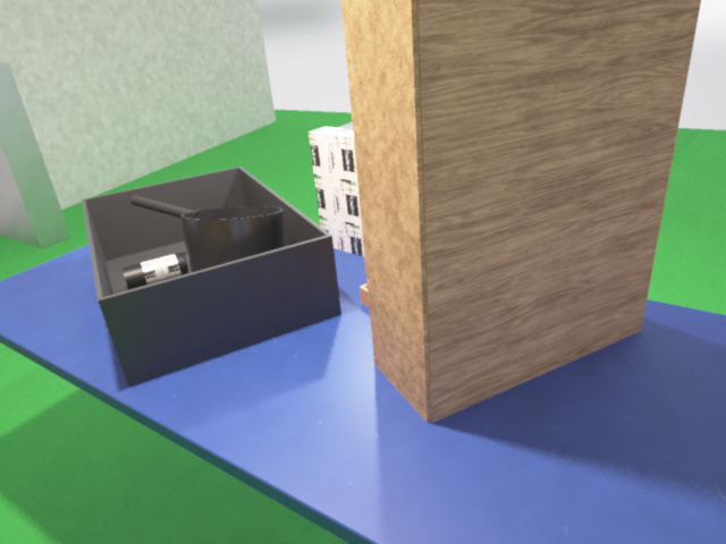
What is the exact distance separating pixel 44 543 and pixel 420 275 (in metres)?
1.343

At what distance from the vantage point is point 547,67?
0.626 m

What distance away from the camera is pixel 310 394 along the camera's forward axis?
2.789ft

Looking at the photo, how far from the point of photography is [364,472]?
0.703 meters

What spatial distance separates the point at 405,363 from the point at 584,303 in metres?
0.295

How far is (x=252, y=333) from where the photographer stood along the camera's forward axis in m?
0.979

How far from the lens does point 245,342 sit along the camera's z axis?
3.215 feet

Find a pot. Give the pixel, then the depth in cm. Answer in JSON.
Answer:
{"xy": [224, 234], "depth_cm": 99.6}

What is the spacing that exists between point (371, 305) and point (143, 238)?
2.713ft

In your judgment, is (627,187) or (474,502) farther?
(627,187)

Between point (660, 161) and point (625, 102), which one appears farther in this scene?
point (660, 161)

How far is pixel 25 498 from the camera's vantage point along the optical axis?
152.8 cm

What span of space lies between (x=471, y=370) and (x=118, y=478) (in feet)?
4.145

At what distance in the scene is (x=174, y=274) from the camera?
3.994 ft

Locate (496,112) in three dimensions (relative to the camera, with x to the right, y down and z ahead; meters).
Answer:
(0.153, -0.183, 0.618)

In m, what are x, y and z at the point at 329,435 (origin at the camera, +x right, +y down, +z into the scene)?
(-0.048, 0.234, 0.767)

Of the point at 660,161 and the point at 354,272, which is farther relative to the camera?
the point at 354,272

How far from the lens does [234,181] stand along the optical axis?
1465 mm
